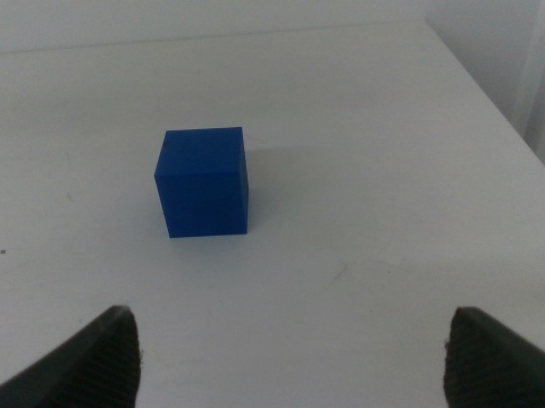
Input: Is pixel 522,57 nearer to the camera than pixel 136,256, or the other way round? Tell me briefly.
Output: pixel 136,256
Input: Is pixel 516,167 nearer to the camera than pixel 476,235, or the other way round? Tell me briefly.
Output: pixel 476,235
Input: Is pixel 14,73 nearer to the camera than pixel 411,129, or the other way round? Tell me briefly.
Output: pixel 411,129
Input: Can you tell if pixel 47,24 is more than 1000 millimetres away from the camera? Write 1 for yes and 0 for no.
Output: 0
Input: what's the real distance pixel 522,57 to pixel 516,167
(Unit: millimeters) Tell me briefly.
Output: Around 345 millimetres, point to point.
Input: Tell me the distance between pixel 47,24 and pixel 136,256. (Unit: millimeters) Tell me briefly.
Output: Just about 395 millimetres.
